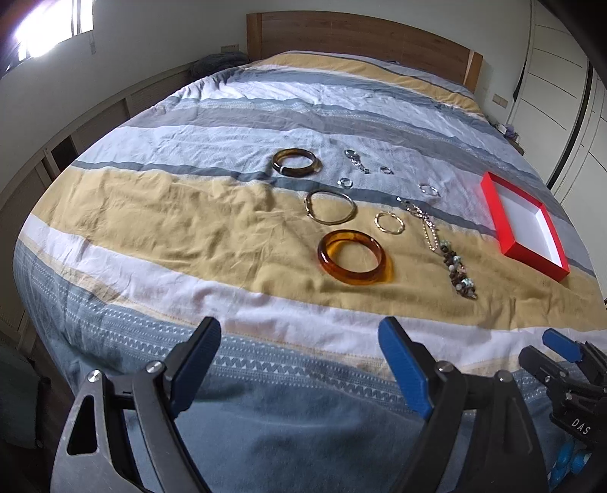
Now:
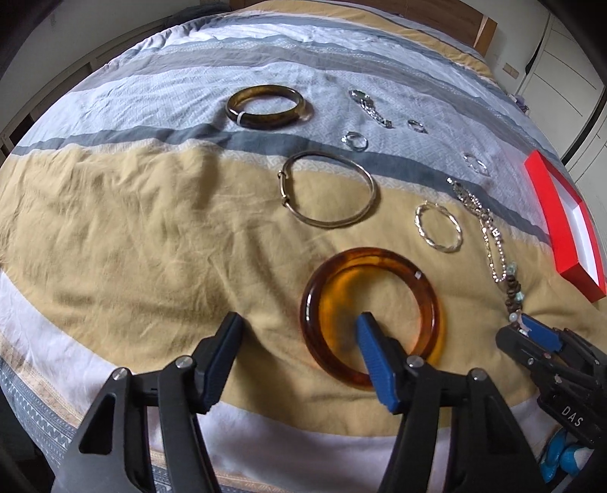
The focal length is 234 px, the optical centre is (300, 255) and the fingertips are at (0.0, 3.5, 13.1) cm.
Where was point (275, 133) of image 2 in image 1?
[301, 179]
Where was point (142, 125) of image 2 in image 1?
[217, 167]
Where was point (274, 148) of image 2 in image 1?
[301, 187]
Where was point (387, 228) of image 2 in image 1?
[359, 224]
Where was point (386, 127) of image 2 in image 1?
[365, 173]
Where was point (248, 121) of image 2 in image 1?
[286, 172]
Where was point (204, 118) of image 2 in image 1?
[259, 167]
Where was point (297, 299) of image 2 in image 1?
[315, 248]
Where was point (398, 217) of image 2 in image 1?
[366, 219]
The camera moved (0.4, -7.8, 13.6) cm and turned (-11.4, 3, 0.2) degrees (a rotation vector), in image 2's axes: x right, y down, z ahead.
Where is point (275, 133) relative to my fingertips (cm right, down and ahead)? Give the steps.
Match in image 1: (301, 179)
Lens distortion: too large to triangulate
Estimated depth: about 17.1 cm
Right of the camera: about -2.0 cm
Down from the camera: about -9.9 cm
Offset = (right, down, depth) - fingertips = (-2.0, -9.9, 17.1) - (0.0, 3.5, 13.1) = (-2.0, -13.4, 4.0) cm
Would closing now pinch that exact spot? no
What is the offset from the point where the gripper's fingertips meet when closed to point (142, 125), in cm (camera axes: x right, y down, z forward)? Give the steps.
Match in image 1: (217, 167)
Lens distortion: too large to triangulate
Estimated depth: about 16.9 cm
Right of the camera: about -16.1 cm
Down from the camera: about -13.2 cm
Offset = (right, down, depth) - fingertips = (-16.1, -13.2, 16.9) - (0.0, 3.5, 13.1) = (-16.1, -16.7, 3.8) cm
Would closing now pinch that exact spot? no
